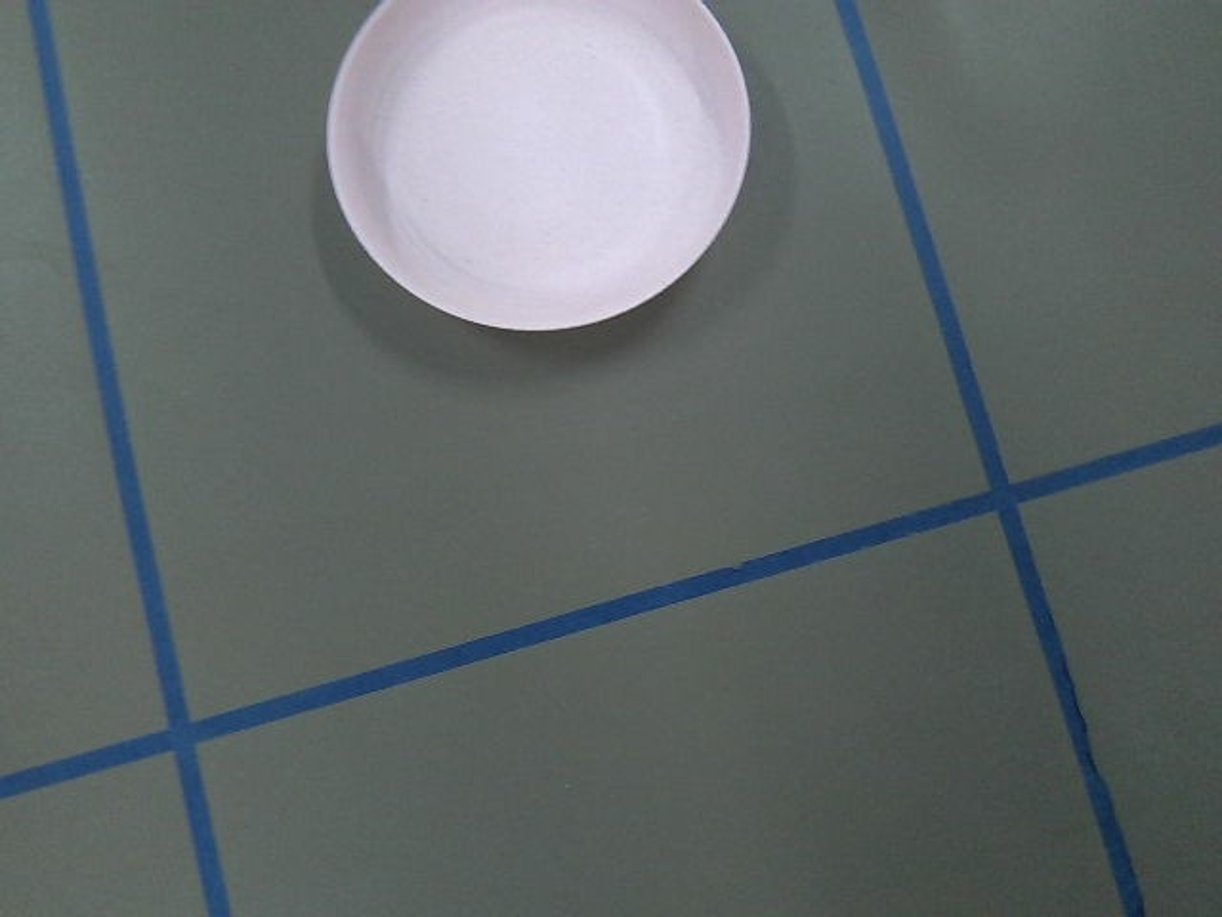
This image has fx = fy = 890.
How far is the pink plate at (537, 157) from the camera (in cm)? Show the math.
Real size ~ 19.8 cm
Opposite edges: (331, 165), (745, 165)
Apparent size = 745 - 331 = 414 px
Distance from the camera = focal length * real size / apparent size = 890 * 19.8 / 414 = 42.6 cm
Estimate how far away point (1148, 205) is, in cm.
44.8
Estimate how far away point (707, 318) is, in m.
0.438
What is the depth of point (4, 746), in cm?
41.0
